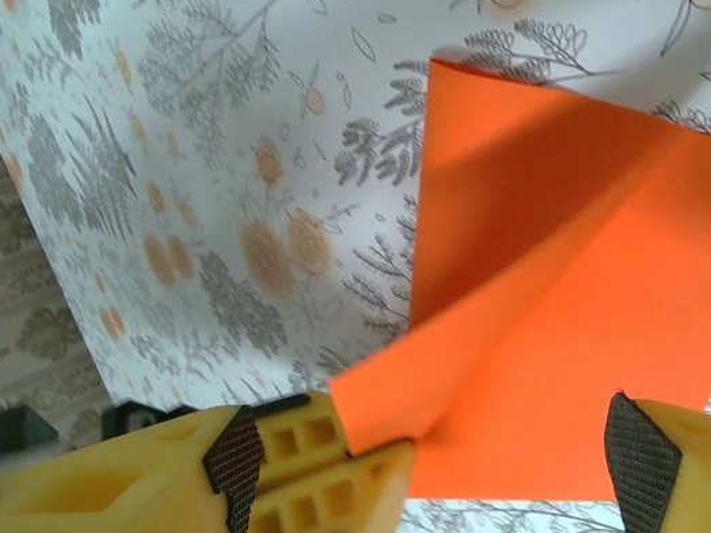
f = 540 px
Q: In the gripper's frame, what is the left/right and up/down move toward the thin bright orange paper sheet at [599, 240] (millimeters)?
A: 43 right; 10 up
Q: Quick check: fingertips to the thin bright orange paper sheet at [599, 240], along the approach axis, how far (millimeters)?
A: 52
